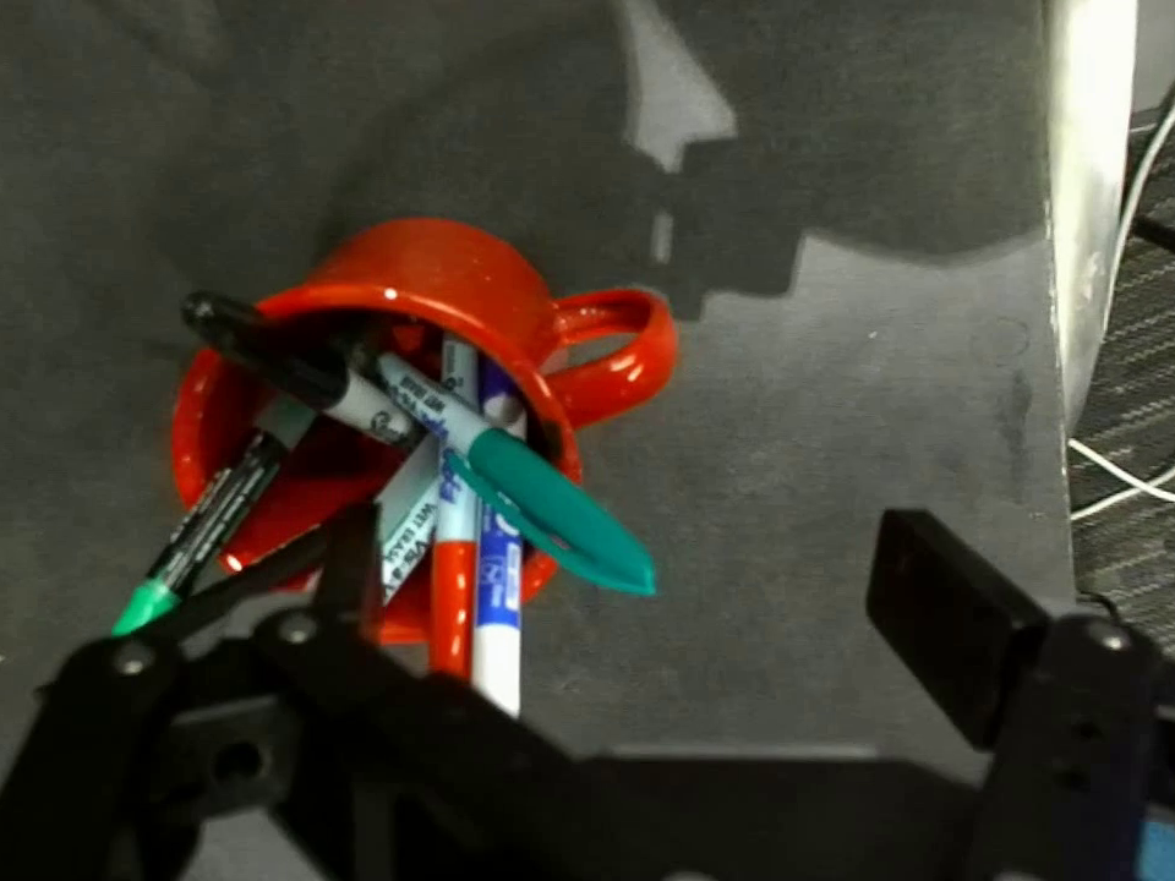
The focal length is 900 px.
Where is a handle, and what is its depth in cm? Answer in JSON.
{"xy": [602, 387], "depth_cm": 19.0}
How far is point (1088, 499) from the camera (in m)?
1.256
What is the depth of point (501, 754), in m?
0.085
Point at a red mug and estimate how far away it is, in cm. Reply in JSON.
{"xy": [460, 285], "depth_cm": 18.7}
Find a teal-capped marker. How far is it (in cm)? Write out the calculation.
Location: (526, 479)
Endpoints: (491, 505), (534, 453)
Size in pixels = √((534 - 491)² + (505 - 453)²) = 67 px
Physical size ≈ 1.3 cm
Distance from the camera = focal length · physical size / size in pixels = 900 · 1.3 / 67 = 17.5 cm
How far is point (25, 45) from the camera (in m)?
0.246
